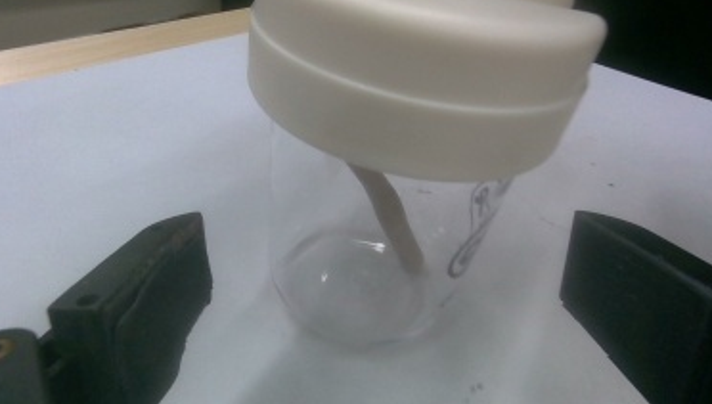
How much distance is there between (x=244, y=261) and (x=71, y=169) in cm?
10.2

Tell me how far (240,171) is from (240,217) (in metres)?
0.035

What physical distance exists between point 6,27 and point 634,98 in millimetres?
1472

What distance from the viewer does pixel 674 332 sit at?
0.070m

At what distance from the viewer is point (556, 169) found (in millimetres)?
264

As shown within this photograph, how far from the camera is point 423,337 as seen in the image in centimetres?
15.6

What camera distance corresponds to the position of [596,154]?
11.30 inches

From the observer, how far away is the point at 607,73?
0.417 m

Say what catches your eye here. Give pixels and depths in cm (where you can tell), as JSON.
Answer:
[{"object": "clear glass cup", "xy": [351, 291]}, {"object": "pale straw", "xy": [389, 217], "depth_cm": 9.9}]

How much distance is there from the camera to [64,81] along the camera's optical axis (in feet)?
0.831

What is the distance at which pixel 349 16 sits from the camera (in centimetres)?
7.1

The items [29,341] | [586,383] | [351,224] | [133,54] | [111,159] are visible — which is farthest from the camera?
[133,54]

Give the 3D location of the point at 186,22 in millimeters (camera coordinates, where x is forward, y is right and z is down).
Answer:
(411, -170, -181)

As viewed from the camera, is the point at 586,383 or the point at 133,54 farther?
the point at 133,54

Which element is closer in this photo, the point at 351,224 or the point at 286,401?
the point at 351,224

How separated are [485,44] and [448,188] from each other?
33 mm

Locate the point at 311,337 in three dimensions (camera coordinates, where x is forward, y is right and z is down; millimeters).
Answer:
(149, -16, 49)

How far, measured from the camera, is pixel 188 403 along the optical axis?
0.411ft
